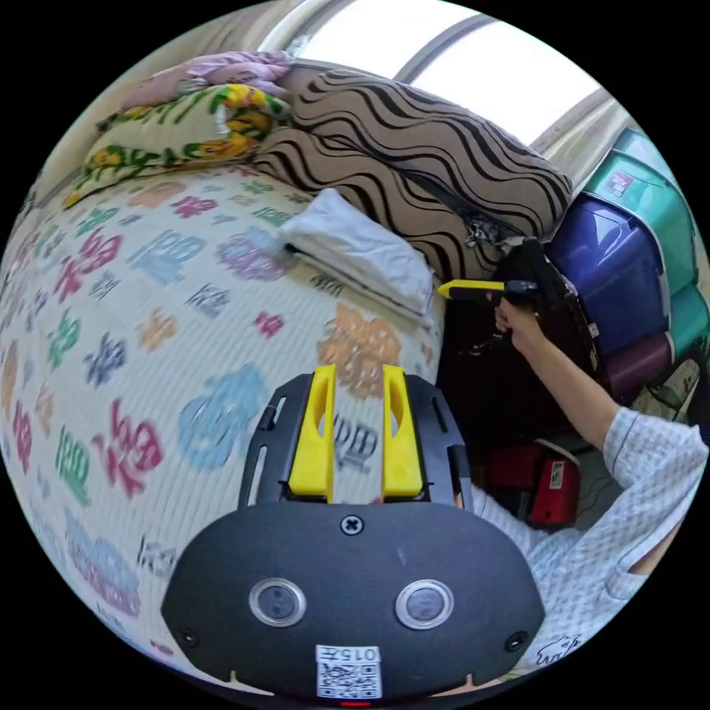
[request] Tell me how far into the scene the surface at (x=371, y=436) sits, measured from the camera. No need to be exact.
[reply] 302 mm
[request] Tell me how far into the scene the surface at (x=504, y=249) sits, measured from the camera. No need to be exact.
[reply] 555 mm
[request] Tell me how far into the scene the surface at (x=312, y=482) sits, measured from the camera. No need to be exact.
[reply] 62 mm
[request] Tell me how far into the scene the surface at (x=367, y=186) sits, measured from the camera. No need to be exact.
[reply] 527 mm
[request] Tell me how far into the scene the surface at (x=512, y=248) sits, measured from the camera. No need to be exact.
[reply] 527 mm
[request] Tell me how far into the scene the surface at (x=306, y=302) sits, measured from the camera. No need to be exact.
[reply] 357 mm
